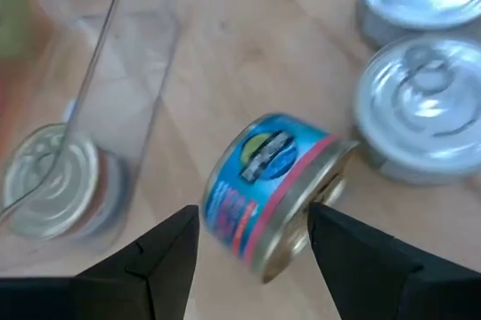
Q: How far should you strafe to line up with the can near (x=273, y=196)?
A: Approximately 9 millimetres right.
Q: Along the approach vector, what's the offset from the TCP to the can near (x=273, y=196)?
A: Around 8 millimetres forward.
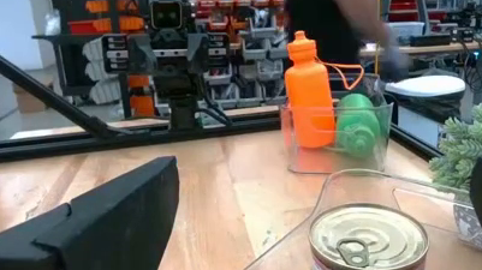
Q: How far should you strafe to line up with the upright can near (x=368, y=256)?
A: Approximately 44 millimetres right.
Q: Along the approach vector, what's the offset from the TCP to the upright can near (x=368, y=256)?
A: Around 108 millimetres forward.
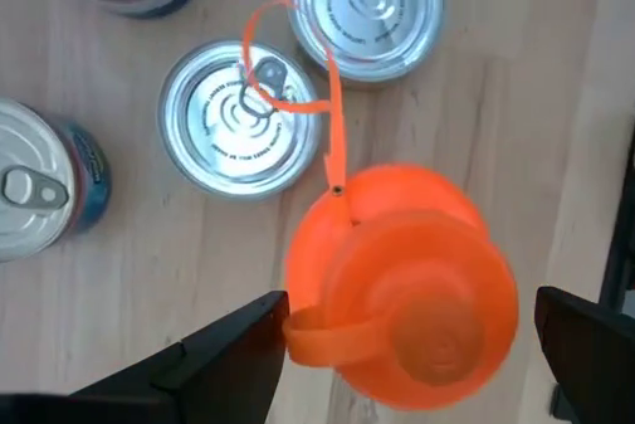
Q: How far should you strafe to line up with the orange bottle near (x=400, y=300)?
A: Approximately 4 millimetres left.
